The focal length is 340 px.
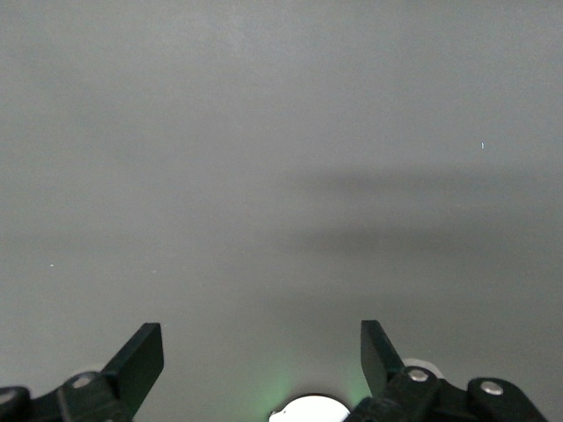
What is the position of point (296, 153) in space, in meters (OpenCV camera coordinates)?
(0.018, -0.090, 0.499)

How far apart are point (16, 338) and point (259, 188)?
1.897 ft

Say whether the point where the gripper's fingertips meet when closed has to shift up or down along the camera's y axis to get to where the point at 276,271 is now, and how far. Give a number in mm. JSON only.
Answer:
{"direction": "down", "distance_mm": 32}

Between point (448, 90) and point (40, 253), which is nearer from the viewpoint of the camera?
point (448, 90)

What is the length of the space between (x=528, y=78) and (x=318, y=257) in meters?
0.379

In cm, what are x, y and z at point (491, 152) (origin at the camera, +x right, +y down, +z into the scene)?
(29.3, -8.8, 47.8)

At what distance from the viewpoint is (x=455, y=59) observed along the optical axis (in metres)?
0.442

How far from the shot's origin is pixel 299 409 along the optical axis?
0.648 m

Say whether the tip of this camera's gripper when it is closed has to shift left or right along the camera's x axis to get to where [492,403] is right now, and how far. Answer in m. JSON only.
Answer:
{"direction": "right", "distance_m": 0.067}

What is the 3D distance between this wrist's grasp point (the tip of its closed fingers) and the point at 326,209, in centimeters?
37.5

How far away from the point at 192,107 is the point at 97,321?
43.9 centimetres

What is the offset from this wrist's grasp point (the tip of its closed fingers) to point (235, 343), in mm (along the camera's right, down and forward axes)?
(-80, 174, 461)

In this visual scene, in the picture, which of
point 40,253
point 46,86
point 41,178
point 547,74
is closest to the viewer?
point 547,74

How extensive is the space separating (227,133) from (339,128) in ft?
0.532

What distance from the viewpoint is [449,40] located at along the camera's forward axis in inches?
17.13

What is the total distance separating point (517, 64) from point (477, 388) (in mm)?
487

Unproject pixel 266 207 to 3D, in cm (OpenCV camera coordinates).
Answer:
(-2.7, -1.1, 53.1)

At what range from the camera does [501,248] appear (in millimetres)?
525

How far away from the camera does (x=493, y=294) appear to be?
553 mm

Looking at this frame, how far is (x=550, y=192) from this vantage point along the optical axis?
0.491m

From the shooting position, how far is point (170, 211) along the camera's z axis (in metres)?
0.545

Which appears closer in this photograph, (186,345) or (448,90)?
(448,90)

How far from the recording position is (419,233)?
1.729 feet

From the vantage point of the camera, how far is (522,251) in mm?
524

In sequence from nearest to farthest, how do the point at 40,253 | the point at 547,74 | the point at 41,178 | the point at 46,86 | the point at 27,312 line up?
the point at 547,74
the point at 46,86
the point at 41,178
the point at 40,253
the point at 27,312

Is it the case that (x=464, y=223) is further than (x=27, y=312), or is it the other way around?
(x=27, y=312)

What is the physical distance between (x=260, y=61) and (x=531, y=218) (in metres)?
0.457
